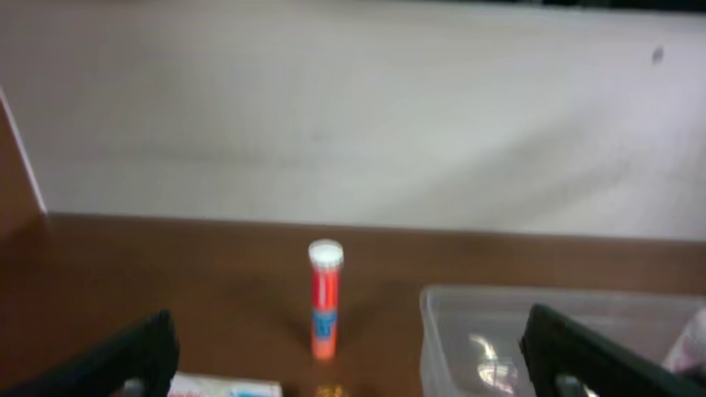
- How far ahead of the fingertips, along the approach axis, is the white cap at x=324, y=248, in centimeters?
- Depth-wise, along the approach, the white cap at x=324, y=248 lies in front of the fingers by 22.5 cm.
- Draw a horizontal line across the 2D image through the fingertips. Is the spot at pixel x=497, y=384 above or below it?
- The spot at pixel x=497, y=384 appears below the fingertips in the 2D image.
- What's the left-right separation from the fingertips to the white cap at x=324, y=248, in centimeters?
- Laterally, the white cap at x=324, y=248 lies away from the gripper tips by 2.9 cm to the left.
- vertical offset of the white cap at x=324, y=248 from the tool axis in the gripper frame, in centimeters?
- The up/down move of the end effector in its own frame that lines it up with the white cap at x=324, y=248 is 12.7 cm down.
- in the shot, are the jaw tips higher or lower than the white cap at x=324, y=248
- The jaw tips are lower in the shot.
